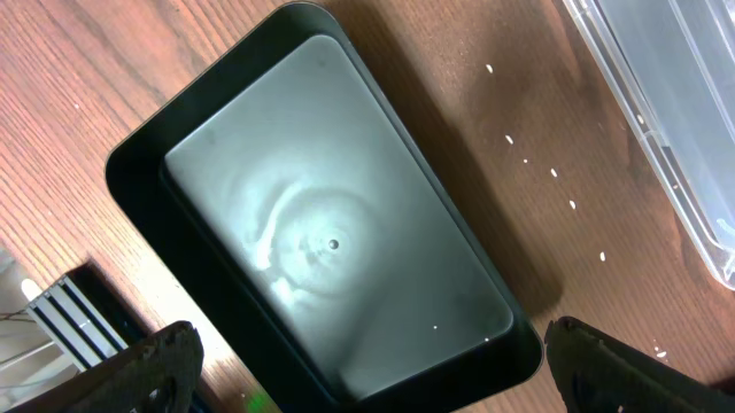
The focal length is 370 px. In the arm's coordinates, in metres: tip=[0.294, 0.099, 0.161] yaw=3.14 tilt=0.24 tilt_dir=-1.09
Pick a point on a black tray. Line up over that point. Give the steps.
Black tray: pixel (277, 189)
Spot straight below the gripper: (397, 198)
Error right in the picture ≈ -0.087 m
Error up in the picture ≈ 0.003 m
Picture right, in the arm's axes = (cos(yaw), sin(yaw)) = (cos(3.14), sin(3.14)) = (-1.000, 0.002)
Picture up, in the arm's axes = (-sin(yaw), cos(yaw)) = (-0.002, -1.000)
Move = error right × picture right + error up × picture up = -0.087 × (-1.000, 0.002) + 0.003 × (-0.002, -1.000) = (0.087, -0.003) m
Target = tip + move = (0.294, 0.099) + (0.087, -0.003) = (0.381, 0.096) m
Distance to move = √(0.087² + (-0.003)²) = 0.087 m
Lined up to begin with (within 0.02 m)? 0.087 ≥ 0.02, so no
